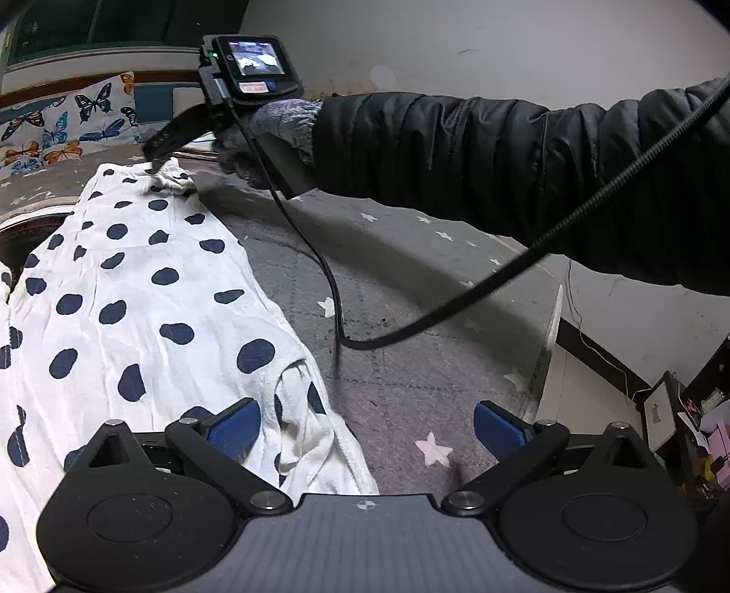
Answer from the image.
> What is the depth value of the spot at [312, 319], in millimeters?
230 millimeters
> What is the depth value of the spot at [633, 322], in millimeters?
1424 millimeters
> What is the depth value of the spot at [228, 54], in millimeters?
221 millimeters
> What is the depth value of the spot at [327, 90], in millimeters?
1935 millimeters
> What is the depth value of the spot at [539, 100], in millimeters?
1286 millimeters
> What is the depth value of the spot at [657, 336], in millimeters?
1352 millimeters
